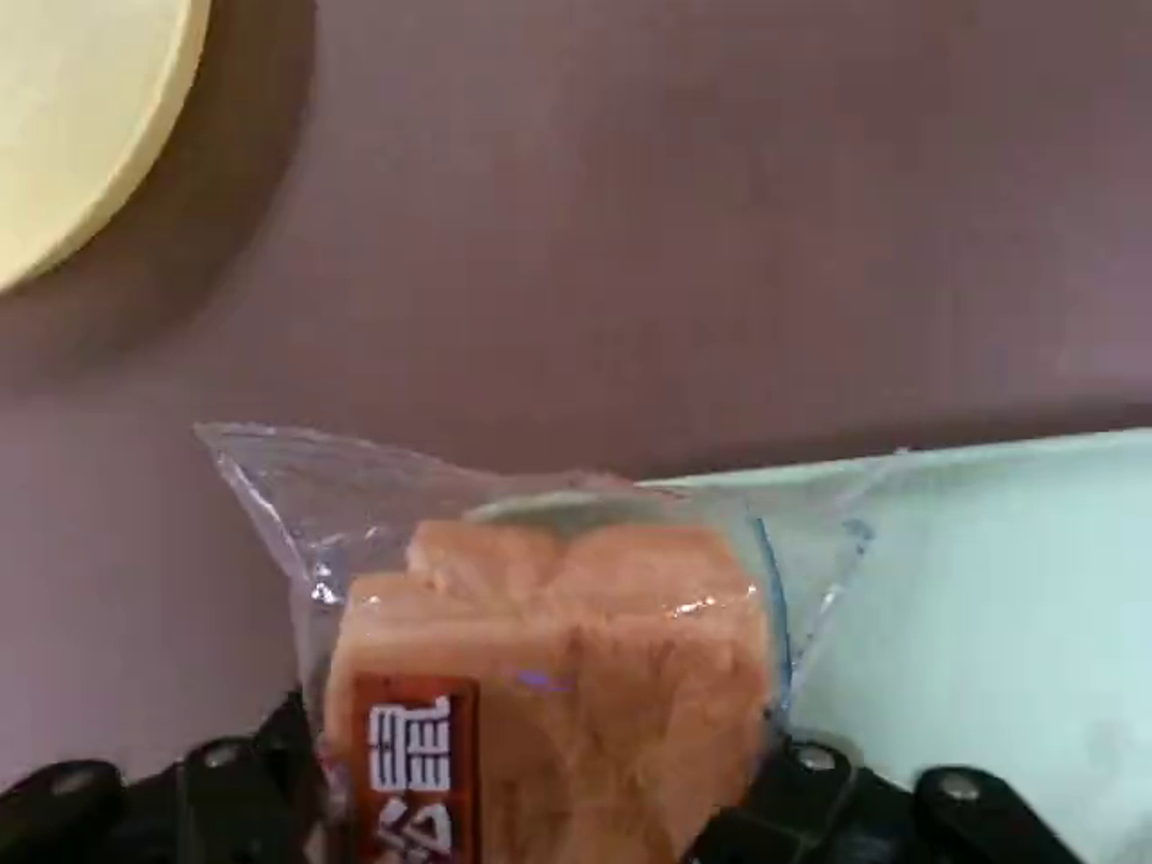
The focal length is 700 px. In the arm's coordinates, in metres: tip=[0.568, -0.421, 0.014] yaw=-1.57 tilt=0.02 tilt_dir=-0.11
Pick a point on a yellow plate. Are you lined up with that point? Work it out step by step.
Yellow plate: at (98, 72)
Going straight down, the gripper lands at: (542, 668)
Error right in the picture ≈ -0.098 m
Error up in the picture ≈ 0.131 m
Picture right, in the arm's axes = (cos(yaw), sin(yaw)) = (cos(-1.57), sin(-1.57)) = (0.001, -1.000)
Picture up, in the arm's axes = (-sin(yaw), cos(yaw)) = (1.000, 0.001)
Move = error right · picture right + error up · picture up = -0.098 · (0.001, -1.000) + 0.131 · (1.000, 0.001) = (0.131, 0.098) m
Target = tip + move = (0.568, -0.421) + (0.131, 0.098) = (0.699, -0.323) m
Distance to move = √(0.131² + 0.098²) = 0.164 m
Lined up (within 0.02 m)? 0.164 ≥ 0.02, so no
